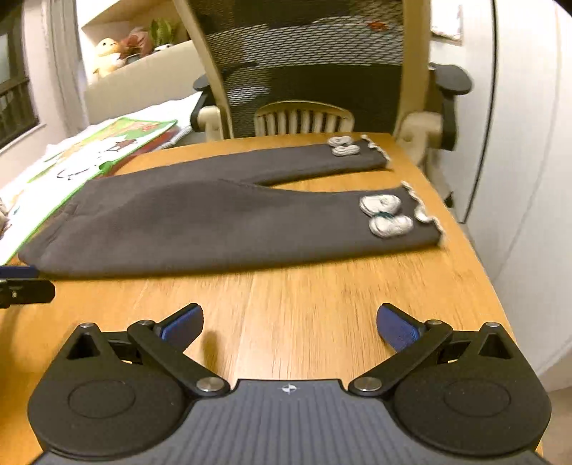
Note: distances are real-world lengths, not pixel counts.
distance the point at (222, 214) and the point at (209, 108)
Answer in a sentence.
I'd say 16.5 in.
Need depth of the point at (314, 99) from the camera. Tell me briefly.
16.5 in.
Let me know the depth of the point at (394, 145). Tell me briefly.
Roughly 14.0 in.
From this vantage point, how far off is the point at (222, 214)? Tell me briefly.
About 8.8 in from the camera.
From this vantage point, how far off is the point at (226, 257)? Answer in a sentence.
I'd say 7.5 in.
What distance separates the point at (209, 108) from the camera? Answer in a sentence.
I'd estimate 20.4 in.
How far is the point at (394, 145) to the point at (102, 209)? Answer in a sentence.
I get 16.3 in.
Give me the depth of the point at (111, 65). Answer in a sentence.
It's about 48.5 in away.
